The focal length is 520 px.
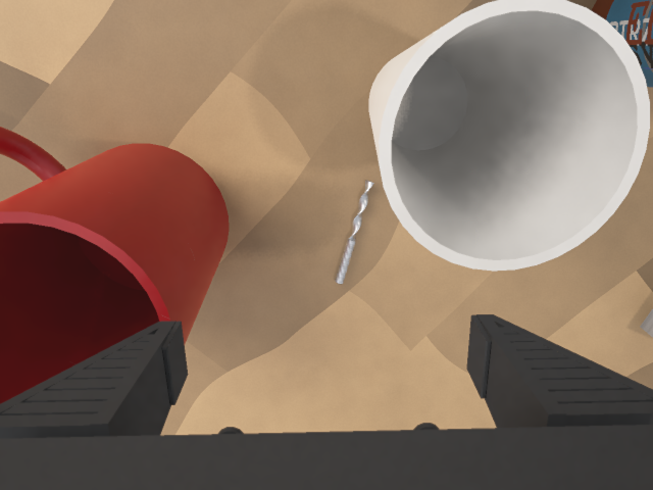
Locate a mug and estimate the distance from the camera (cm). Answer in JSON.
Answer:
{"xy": [81, 281], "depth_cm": 23.2}

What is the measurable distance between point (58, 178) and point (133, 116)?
68mm

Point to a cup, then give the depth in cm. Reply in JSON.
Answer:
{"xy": [510, 132], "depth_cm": 18.8}

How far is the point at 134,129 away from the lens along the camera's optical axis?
230mm

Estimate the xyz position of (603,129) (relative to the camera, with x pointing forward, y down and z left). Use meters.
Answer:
(0.138, -0.031, -0.073)

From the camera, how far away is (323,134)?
9.20 inches

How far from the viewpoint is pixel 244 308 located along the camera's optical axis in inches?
10.32

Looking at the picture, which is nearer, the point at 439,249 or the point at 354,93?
the point at 439,249

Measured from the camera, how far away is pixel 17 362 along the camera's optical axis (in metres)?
0.18

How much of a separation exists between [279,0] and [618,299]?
0.718 ft

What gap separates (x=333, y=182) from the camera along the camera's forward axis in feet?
0.79

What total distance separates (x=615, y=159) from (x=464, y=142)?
89 mm

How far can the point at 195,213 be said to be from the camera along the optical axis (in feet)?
0.64

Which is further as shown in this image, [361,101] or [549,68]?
[361,101]

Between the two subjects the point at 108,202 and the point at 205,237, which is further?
the point at 205,237

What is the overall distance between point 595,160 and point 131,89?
18.3 centimetres

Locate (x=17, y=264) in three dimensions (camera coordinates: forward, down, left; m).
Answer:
(0.194, 0.007, 0.115)

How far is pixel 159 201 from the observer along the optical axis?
17.6cm

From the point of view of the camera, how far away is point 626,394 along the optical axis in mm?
102
